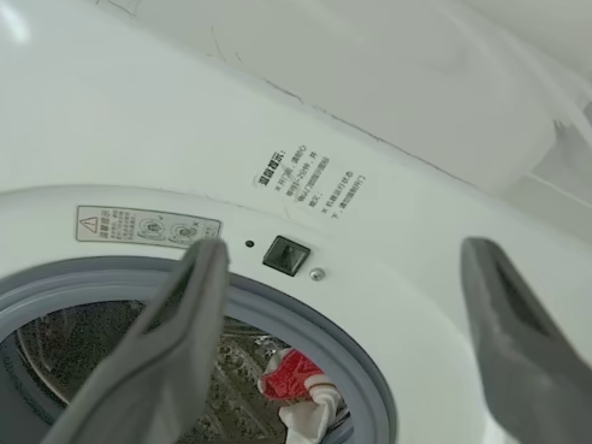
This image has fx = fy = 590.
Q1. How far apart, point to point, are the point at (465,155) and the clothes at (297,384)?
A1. approx 39.4 cm

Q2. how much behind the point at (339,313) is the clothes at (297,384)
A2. The clothes at (297,384) is farther by 26.5 cm.

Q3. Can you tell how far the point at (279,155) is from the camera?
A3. Depth: 28.6 cm.

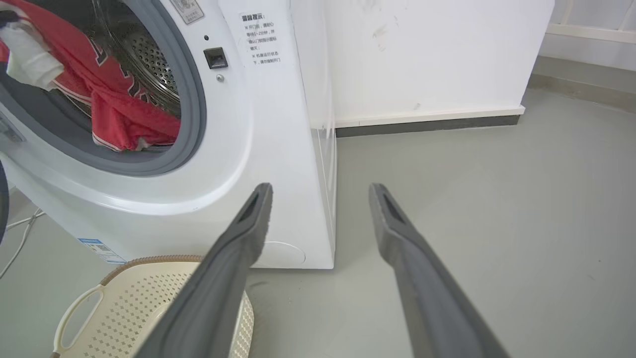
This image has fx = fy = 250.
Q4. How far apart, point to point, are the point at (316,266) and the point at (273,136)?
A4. approx 34.2 cm

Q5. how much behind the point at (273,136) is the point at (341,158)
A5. The point at (341,158) is farther by 57.7 cm.

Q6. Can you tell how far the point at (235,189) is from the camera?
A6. Depth: 39.1 cm.

